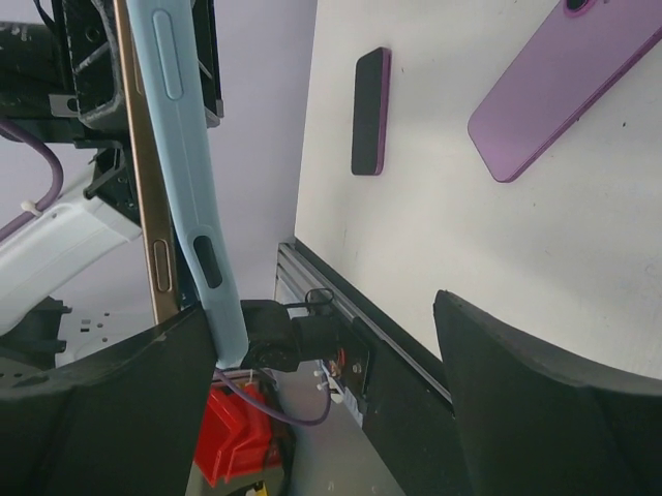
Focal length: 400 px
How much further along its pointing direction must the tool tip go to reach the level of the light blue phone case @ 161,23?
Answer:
1.9 centimeters
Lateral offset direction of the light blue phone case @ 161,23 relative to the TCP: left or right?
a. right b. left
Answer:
b
